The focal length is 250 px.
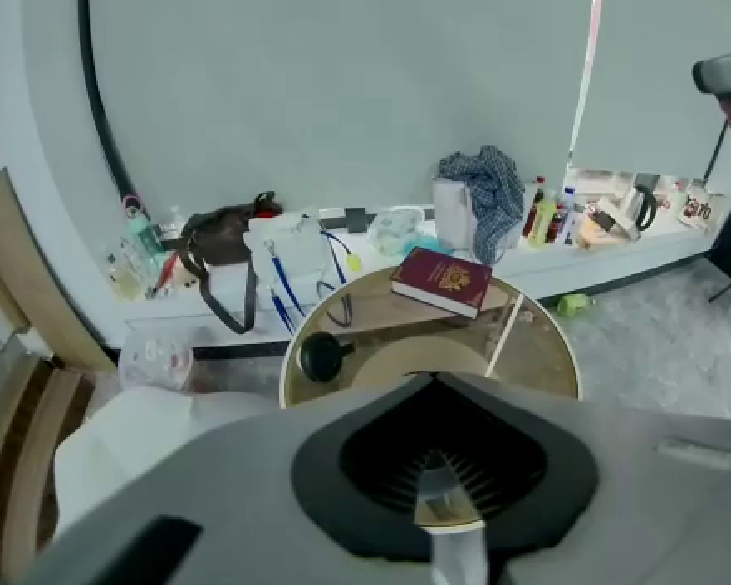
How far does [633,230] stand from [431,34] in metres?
1.134

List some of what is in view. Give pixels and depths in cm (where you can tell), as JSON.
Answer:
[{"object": "pot", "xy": [324, 354], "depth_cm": 48.6}, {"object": "thin wooden stick", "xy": [507, 328]}]

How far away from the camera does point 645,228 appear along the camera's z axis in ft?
2.312

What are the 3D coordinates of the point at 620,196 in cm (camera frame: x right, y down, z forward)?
(138.8, -49.3, 87.0)

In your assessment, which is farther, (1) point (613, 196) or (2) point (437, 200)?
(1) point (613, 196)

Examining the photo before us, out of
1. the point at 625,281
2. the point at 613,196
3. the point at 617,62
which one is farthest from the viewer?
the point at 625,281

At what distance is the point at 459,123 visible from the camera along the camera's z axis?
2.080 feet

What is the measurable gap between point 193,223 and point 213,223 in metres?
0.072

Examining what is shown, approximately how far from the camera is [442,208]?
74.3 centimetres

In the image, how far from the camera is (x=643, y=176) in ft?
2.596

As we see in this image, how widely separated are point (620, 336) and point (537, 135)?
41.52 inches

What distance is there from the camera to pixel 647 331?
2.656 ft

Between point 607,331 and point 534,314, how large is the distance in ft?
2.693

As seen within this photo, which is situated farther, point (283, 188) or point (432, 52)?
point (283, 188)

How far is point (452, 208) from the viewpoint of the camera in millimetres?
725

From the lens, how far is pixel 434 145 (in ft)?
2.264

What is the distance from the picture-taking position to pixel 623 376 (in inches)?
29.00

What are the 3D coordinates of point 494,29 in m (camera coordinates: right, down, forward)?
(0.328, -0.754, 0.417)
